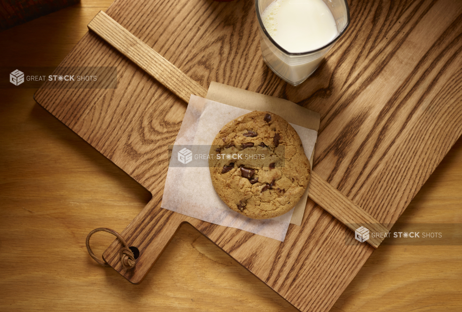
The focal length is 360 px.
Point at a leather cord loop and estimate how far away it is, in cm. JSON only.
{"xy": [122, 251], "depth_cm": 31.8}
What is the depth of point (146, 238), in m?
0.323
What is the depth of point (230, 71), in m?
0.334
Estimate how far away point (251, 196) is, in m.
0.318
